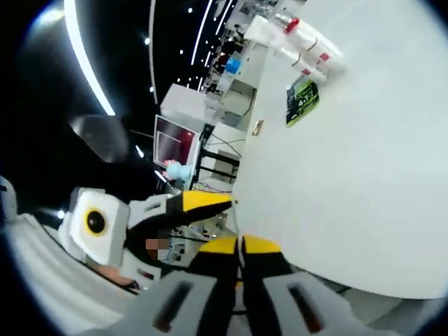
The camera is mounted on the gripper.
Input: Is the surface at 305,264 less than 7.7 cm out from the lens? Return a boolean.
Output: false
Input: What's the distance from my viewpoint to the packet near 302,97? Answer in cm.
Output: about 30.2 cm
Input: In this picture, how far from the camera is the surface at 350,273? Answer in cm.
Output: about 9.6 cm
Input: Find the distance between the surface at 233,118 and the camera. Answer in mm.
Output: about 4219 mm
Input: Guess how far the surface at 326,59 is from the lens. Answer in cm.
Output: about 17.3 cm
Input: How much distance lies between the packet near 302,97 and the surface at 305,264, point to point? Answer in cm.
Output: about 33.9 cm
